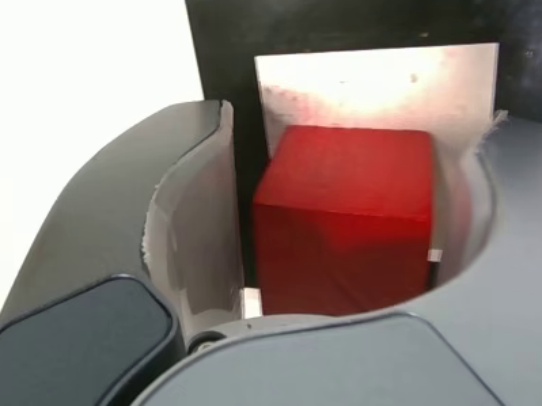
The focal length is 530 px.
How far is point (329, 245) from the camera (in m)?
0.12
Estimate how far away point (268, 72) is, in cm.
14.9
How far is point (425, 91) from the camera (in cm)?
13.9
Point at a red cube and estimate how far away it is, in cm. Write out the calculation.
Position in the image: (348, 219)
Endpoints: (254, 218), (430, 224)
Size in the image = √((430 − 254)² + (224 − 218)²) = 176 px
Physical size ≈ 3.9 cm
Distance from the camera = focal length × physical size / size in the image = 530 × 3.9 / 176 = 11.7 cm
